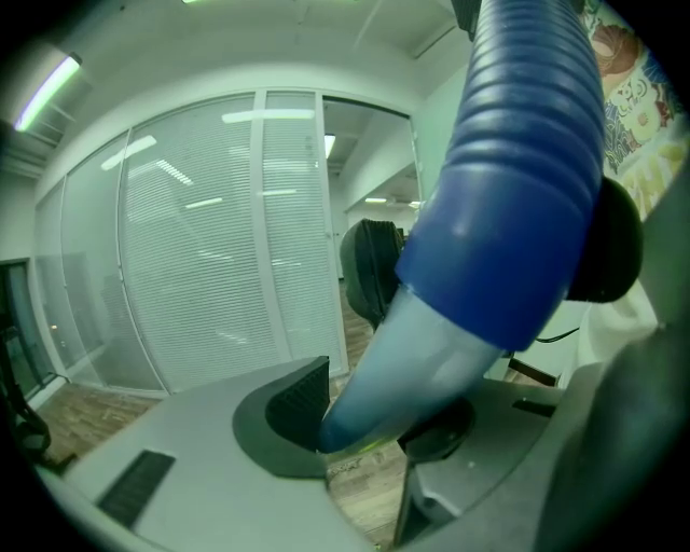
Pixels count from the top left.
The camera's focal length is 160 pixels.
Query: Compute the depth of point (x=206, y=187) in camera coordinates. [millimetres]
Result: 862 millimetres
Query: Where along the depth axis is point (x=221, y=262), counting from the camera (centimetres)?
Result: 99 centimetres
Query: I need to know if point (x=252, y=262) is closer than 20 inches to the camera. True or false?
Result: False
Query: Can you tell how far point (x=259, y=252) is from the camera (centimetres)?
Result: 107 centimetres
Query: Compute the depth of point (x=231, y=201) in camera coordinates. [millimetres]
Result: 948 millimetres
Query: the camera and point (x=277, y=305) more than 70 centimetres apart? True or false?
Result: True
